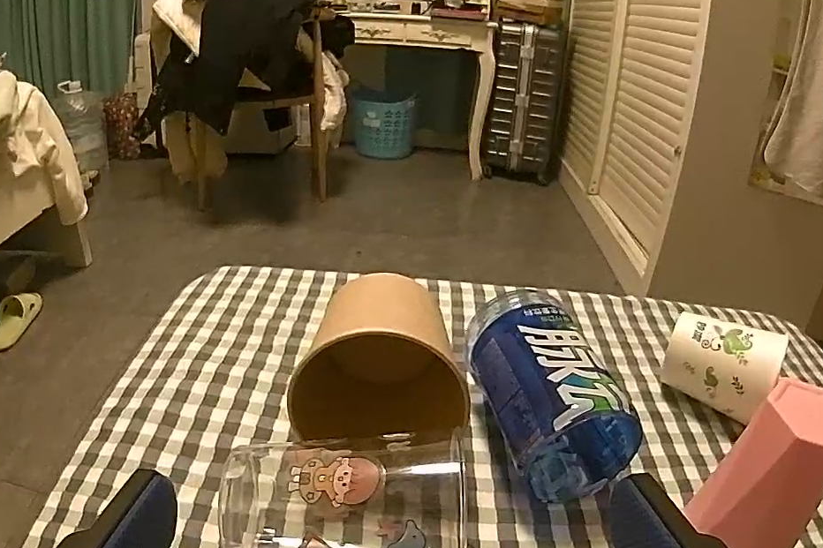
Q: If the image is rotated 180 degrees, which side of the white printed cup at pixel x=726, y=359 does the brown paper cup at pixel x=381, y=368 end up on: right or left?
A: right
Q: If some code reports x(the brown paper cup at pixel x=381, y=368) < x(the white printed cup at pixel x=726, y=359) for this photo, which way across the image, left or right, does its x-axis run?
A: right
